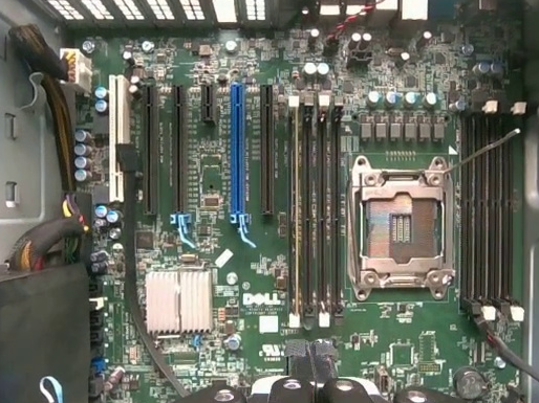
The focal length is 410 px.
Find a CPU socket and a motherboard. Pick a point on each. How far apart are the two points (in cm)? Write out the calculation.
CPU socket: at (400, 208), depth ≈ 29.5 cm
Motherboard: at (308, 210), depth ≈ 29.5 cm
Gap in the image plane ≈ 6.5 cm
Depth gap = 29.5 - 29.5 = 0.0 cm
Total distance = sqrt(gap in the image plane^2 + depth gap^2) = sqrt(6.5^2 + 0.0^2) = 6.5 cm
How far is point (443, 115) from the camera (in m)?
0.299
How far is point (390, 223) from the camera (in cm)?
29.5
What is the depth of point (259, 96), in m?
0.295
